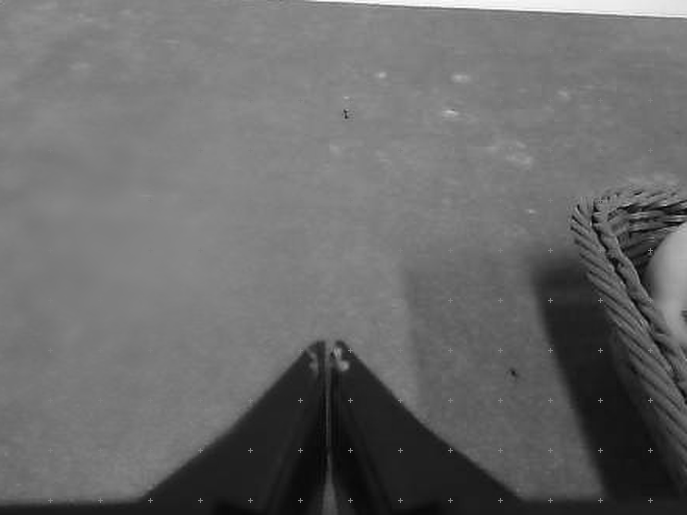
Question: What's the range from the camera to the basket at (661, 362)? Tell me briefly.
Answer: It's 8.6 inches away.

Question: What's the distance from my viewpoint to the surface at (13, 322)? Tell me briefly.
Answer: I'd say 12.3 inches.

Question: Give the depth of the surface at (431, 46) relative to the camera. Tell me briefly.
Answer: It's roughly 24.9 inches from the lens.

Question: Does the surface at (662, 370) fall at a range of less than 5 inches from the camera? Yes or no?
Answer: No.

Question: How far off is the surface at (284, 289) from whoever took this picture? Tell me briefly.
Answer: The surface at (284, 289) sits about 13.4 inches away.

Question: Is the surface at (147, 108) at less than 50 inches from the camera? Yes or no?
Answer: Yes.

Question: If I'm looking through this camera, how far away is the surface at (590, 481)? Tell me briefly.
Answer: 10.3 inches from the camera.

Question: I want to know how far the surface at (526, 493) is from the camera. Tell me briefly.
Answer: Estimated at 10.1 inches.

